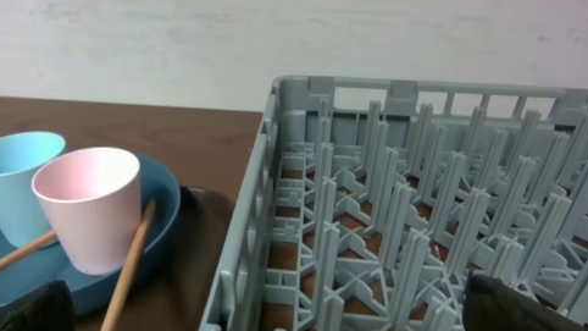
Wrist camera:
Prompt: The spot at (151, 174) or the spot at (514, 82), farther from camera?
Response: It would be the spot at (514, 82).

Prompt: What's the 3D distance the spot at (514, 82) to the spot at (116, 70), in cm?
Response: They're about 59.2 cm apart.

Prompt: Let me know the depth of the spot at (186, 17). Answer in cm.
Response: The spot at (186, 17) sits about 56.1 cm away.

